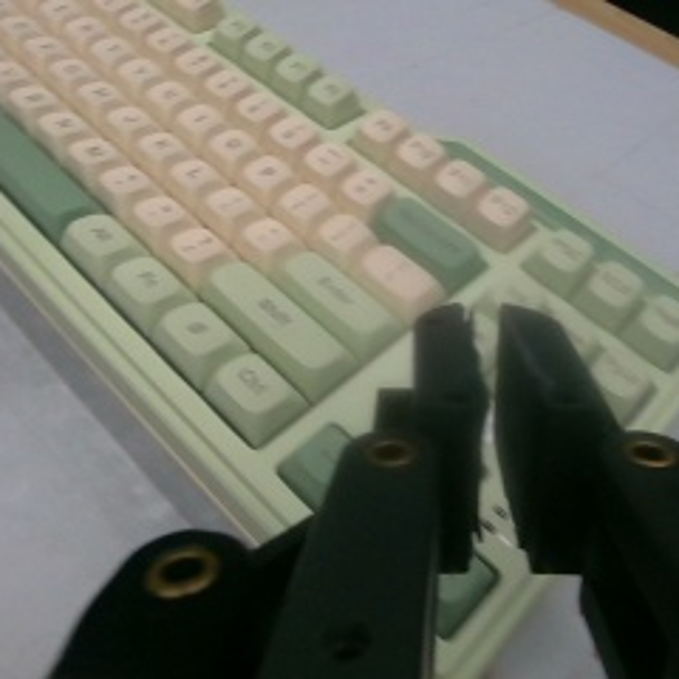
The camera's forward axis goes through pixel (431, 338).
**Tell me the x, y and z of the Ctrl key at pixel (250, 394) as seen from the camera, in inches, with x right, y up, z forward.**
(-1.8, -0.6, 6.2)

